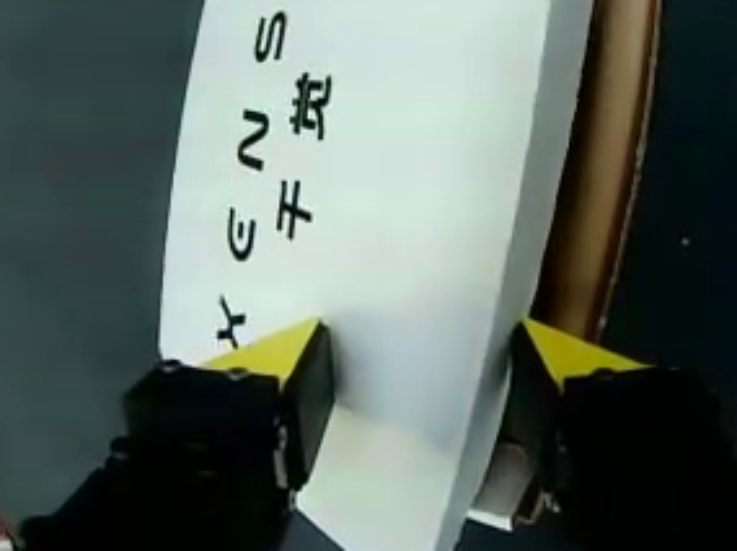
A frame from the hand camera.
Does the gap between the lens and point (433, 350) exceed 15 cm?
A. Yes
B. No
B. No

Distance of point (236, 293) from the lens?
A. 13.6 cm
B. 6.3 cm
A. 13.6 cm

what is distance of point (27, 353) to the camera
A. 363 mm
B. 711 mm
A. 363 mm

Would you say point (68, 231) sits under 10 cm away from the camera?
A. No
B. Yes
A. No

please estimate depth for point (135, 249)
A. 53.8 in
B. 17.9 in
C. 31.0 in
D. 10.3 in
D. 10.3 in

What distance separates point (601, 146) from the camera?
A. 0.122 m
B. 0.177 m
A. 0.122 m

